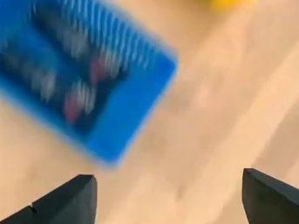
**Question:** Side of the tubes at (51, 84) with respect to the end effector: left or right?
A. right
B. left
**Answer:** B

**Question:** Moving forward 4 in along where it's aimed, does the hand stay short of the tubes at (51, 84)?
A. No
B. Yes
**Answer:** B

